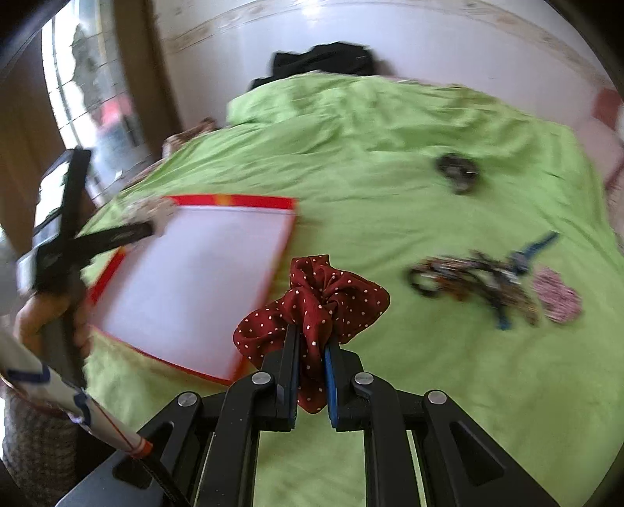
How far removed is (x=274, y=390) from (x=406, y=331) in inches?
7.38

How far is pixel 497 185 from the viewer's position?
0.368 meters

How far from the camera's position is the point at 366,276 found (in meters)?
0.269

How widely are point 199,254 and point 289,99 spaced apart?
1.604 ft

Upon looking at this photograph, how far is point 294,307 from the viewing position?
11.7 cm

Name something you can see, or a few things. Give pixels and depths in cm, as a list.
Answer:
- dark red dotted scrunchie (316, 300): 11.5 cm
- green sheet (390, 164): 42.4 cm

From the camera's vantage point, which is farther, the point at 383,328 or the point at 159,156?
the point at 159,156

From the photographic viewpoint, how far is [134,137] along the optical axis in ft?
2.477

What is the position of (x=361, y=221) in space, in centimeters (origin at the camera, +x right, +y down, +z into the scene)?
(7.6, -6.9, 33.1)

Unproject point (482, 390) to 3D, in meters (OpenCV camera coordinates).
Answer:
(0.167, 0.116, 0.162)

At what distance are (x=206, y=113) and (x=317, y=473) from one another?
4.429ft

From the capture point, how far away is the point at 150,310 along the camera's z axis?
0.248 metres

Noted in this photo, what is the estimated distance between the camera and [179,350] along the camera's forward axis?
0.707ft

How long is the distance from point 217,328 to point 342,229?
205mm

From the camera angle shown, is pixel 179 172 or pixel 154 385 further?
pixel 179 172

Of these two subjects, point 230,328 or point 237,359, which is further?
point 230,328

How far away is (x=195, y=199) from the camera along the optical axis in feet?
1.211

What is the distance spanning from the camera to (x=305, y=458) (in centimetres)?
14.8
